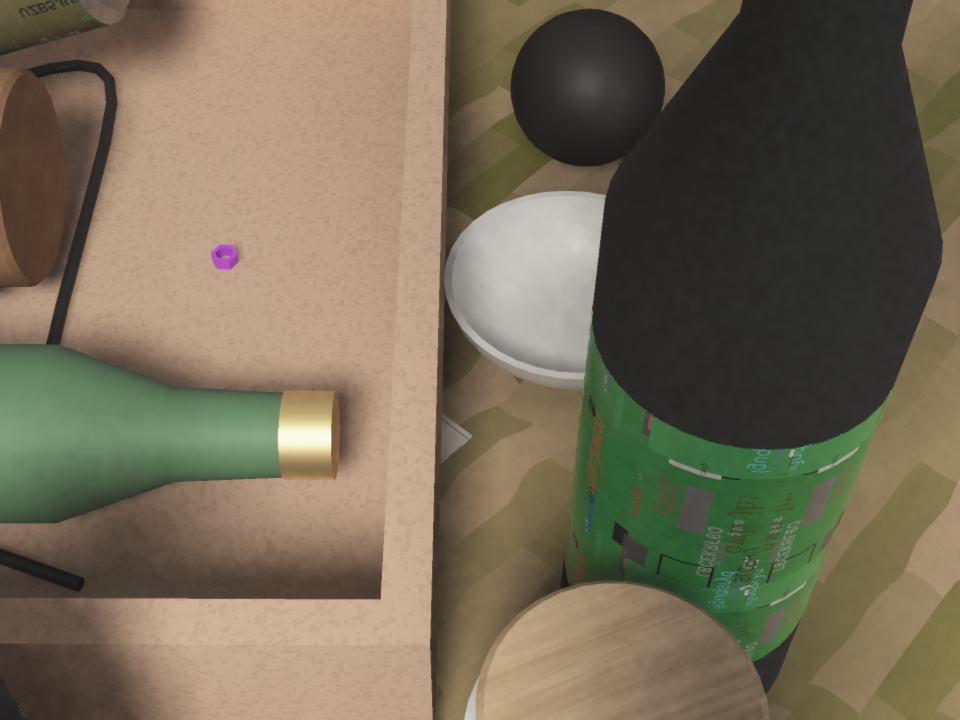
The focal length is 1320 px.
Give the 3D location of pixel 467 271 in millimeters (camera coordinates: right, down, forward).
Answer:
(-5, -35, 519)

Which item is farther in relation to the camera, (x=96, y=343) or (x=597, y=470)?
(x=96, y=343)

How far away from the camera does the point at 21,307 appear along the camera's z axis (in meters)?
0.53

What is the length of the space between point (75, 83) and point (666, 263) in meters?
0.42

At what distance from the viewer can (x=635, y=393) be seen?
0.31 metres

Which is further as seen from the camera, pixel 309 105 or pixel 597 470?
pixel 309 105

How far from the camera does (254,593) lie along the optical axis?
0.44 m

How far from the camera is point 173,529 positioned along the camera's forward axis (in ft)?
1.50

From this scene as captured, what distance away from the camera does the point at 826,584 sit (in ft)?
1.48

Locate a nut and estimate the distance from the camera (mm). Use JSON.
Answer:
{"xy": [222, 253], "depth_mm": 543}

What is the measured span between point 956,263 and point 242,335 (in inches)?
11.65

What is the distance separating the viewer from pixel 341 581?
0.45 m

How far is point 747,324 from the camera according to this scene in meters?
0.27

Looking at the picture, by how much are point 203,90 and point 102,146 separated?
59 millimetres

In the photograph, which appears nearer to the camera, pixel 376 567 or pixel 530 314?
pixel 376 567

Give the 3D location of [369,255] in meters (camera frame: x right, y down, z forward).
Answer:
(-0.046, -0.043, 0.546)

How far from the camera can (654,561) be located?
348 millimetres

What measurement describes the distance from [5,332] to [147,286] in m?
0.06
